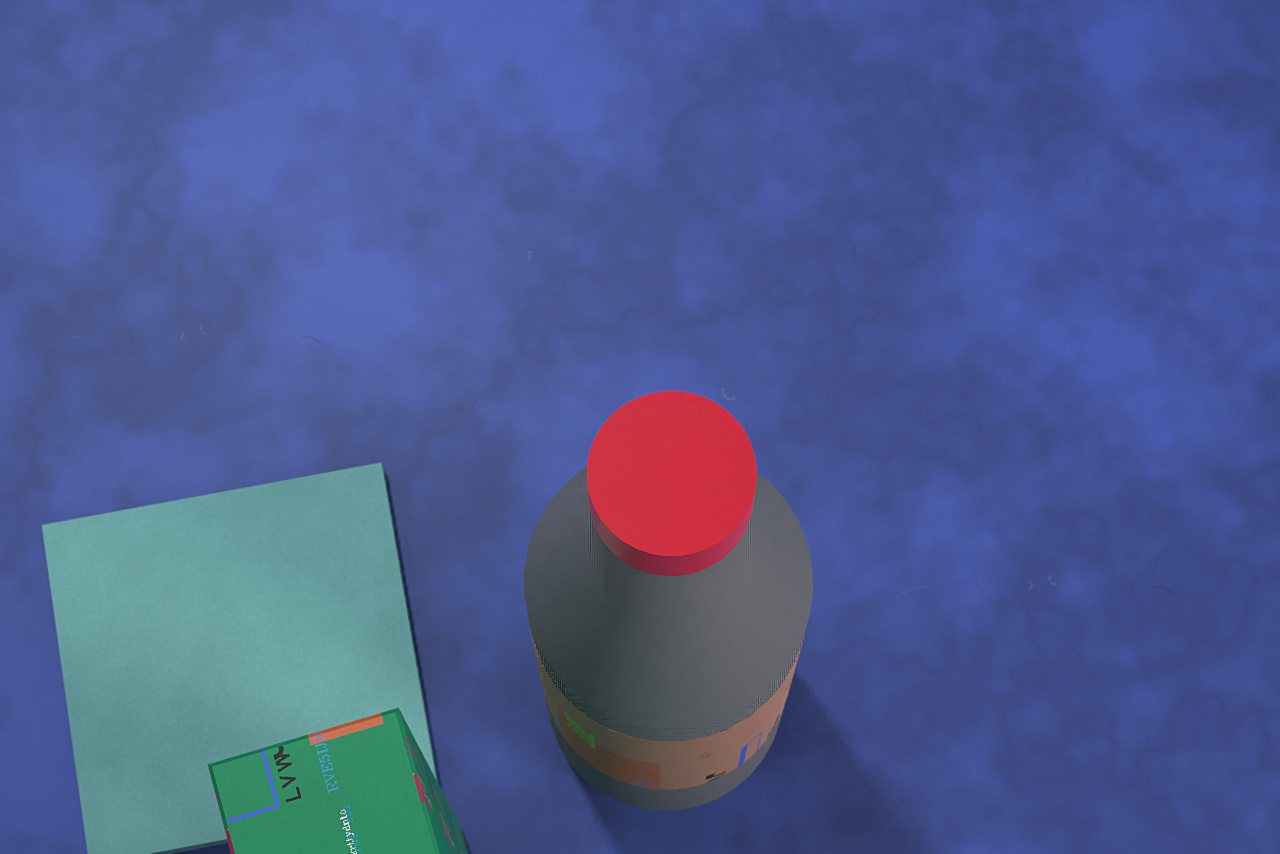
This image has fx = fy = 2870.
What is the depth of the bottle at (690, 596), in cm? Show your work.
True size ≈ 5.9 cm
Edges: (530, 628), (812, 572)
Apparent size = √((812 - 530)² + (628 - 572)²) = 288 px
Depth = focal length × true size / apparent size = 2870 × 5.9 / 288 = 58.8 cm
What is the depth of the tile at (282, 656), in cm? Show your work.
True size ≈ 8.8 cm
Edges: (66, 694), (411, 634)
Apparent size = √((411 - 66)² + (694 - 634)²) = 350 px
Depth = focal length × true size / apparent size = 2870 × 8.8 / 350 = 72.2 cm
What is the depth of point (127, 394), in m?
0.749
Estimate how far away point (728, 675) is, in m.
0.577
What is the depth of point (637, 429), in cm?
50.7
